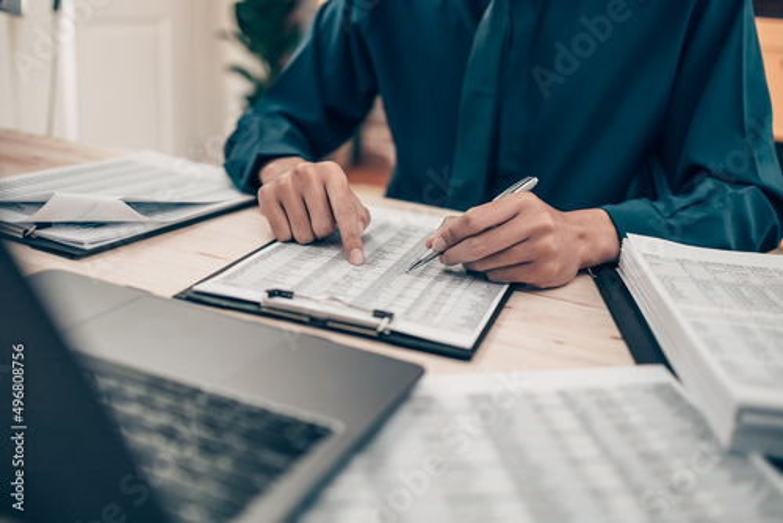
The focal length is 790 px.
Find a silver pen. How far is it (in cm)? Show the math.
Position in the image: (509, 190)
Endpoints: (406, 271), (534, 177)
Apparent size = sqrt((534 - 406)**2 + (271 - 177)**2) = 159 px
Real size ~ 14.4 cm
Distance from the camera = focal length * real size / apparent size = 790 * 14.4 / 159 = 71.5 cm
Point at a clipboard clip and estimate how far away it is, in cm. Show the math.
Position in the image: (326, 312)
Endpoints: (262, 299), (389, 324)
Apparent size = sqrt((389 - 262)**2 + (324 - 299)**2) = 129 px
Real size ~ 9.3 cm
Distance from the camera = focal length * real size / apparent size = 790 * 9.3 / 129 = 57.0 cm
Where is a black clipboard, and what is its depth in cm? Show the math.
Position in the image: (337, 326)
Endpoints: (177, 295), (481, 342)
Apparent size = sqrt((481 - 177)**2 + (342 - 295)**2) = 308 px
Real size ~ 21.4 cm
Distance from the camera = focal length * real size / apparent size = 790 * 21.4 / 308 = 54.9 cm
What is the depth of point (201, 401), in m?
0.453
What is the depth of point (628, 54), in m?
0.924
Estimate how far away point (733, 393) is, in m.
0.455
